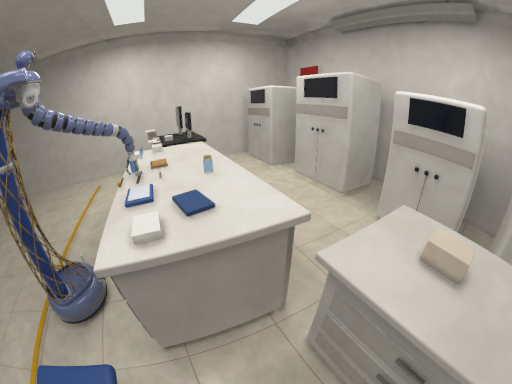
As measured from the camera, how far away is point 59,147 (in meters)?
3.178

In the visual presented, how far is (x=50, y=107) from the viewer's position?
8.996ft

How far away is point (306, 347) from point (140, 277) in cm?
102.3

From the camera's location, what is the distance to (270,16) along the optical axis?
3119 millimetres

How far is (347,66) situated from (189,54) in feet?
11.342

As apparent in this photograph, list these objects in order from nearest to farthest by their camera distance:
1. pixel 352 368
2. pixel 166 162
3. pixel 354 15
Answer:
pixel 352 368, pixel 166 162, pixel 354 15

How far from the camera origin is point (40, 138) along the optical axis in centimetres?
282.7

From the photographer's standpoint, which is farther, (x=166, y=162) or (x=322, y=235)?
(x=322, y=235)

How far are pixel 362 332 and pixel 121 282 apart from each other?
99.1cm

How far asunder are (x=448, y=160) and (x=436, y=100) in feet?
1.901

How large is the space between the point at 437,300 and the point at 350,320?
36.5 cm

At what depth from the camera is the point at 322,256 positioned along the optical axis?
74.9 centimetres

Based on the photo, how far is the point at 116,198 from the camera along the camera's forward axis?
3.778 ft

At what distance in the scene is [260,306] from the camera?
1132 millimetres

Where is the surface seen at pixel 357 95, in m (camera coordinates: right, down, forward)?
(1.395, -1.326, 2.422)

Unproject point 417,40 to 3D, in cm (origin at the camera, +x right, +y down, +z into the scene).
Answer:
(253.8, -238.1, 194.2)

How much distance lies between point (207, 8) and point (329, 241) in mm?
4158

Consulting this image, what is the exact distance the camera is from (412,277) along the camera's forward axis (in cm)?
57.8

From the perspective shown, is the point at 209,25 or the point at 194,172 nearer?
the point at 194,172

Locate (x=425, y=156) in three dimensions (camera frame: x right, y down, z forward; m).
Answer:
(1.695, -0.355, 1.583)

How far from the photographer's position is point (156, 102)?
4004 millimetres

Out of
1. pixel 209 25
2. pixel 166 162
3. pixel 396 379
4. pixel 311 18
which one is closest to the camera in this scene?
pixel 396 379
